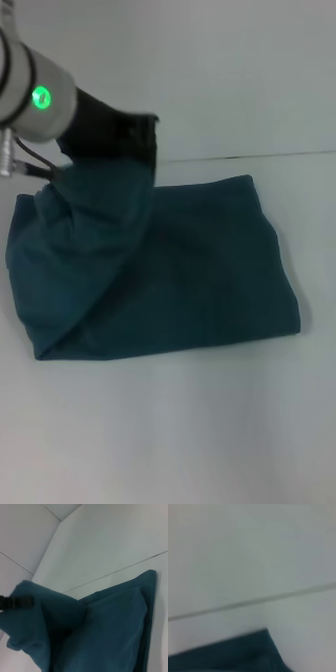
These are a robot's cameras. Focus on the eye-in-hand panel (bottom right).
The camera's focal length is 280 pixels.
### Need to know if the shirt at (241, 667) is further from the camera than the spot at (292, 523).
No

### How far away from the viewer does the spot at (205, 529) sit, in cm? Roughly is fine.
I'd estimate 51 cm.

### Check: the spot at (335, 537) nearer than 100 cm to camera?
Yes

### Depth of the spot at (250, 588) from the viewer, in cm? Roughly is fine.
Maybe 46 cm.

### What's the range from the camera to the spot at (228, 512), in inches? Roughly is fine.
Around 22 in.

